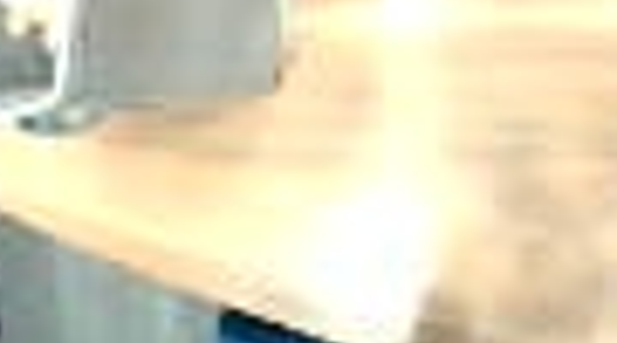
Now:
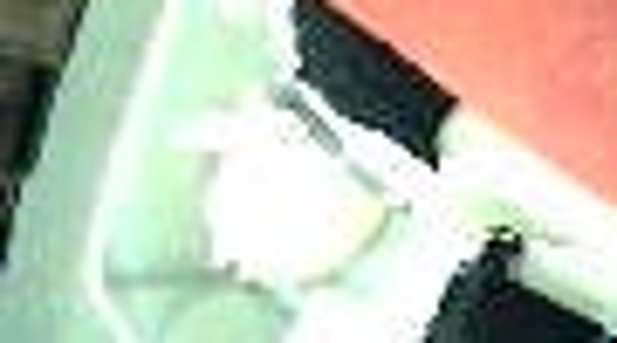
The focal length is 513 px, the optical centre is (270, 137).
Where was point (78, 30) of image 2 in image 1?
out of view
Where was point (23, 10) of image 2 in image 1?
out of view
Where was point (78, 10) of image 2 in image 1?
out of view
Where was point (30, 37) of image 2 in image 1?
out of view
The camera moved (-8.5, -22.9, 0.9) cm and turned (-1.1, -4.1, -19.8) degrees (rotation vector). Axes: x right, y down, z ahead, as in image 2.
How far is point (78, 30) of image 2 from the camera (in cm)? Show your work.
Same point in image 1: out of view, so can't triangulate
Estimated depth ≈ 225.9 cm
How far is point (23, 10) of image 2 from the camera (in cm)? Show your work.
Same point in image 1: out of view, so can't triangulate
Estimated depth ≈ 205.5 cm
